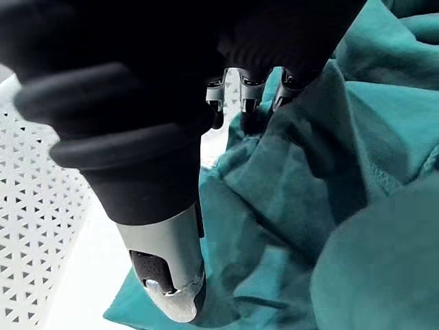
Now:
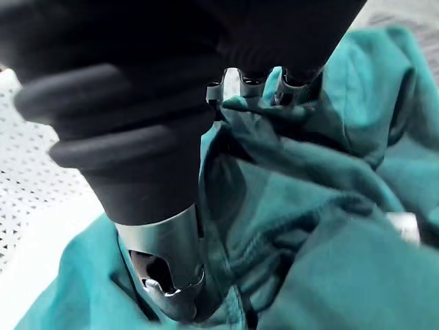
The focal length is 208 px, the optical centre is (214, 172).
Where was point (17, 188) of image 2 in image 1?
hidden
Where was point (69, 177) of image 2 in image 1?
hidden
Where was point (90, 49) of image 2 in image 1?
on the gripper
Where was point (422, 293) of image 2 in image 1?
out of view
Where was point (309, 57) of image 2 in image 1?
on the gripper
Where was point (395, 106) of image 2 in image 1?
out of view
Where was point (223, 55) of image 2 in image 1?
on the gripper
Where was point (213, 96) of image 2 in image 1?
on the gripper
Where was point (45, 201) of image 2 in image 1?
hidden
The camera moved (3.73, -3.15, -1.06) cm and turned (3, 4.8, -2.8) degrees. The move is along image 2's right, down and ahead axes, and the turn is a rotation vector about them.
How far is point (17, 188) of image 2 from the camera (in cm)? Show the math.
Match in image 1: hidden, so can't triangulate
Depth ≈ 20.7 cm
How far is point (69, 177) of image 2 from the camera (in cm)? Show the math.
Match in image 1: hidden, so can't triangulate
Depth ≈ 21.3 cm
